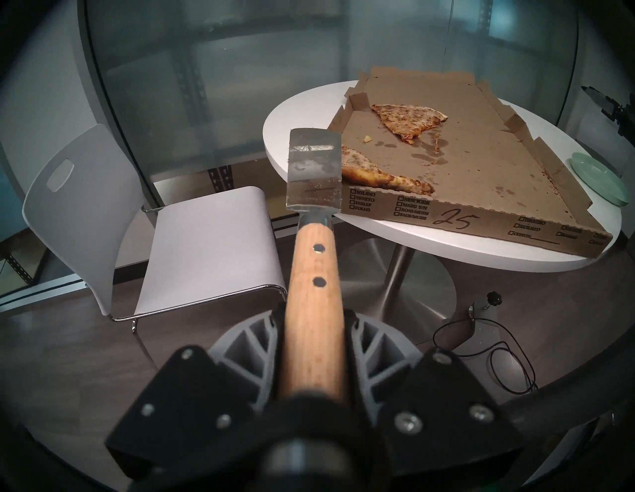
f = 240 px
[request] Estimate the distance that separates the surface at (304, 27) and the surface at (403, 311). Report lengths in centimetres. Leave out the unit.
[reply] 115.5
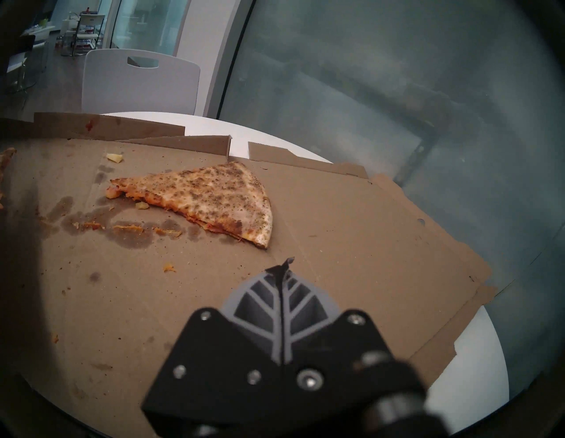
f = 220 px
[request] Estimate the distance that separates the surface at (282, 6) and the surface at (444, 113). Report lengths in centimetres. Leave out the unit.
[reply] 73.2
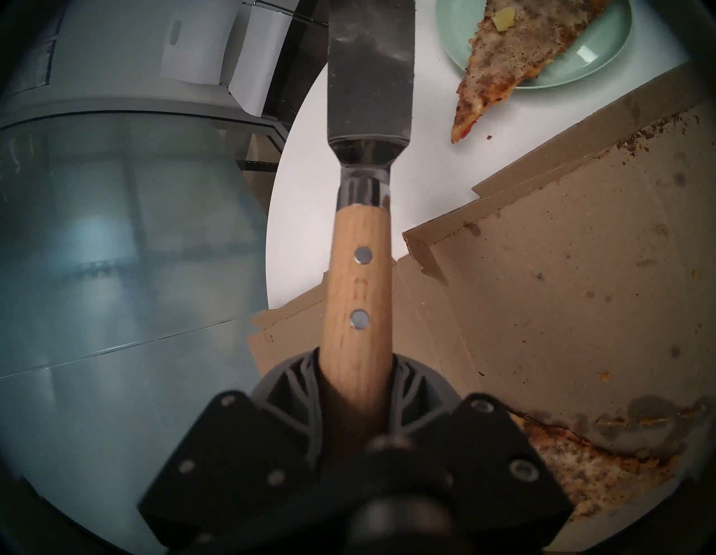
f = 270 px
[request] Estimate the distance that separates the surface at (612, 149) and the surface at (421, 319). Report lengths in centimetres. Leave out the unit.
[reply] 23.9
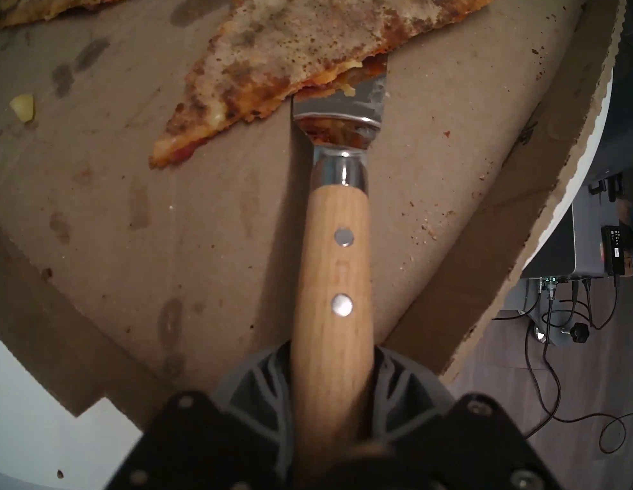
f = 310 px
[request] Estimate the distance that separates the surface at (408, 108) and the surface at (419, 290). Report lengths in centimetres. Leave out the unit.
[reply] 9.0
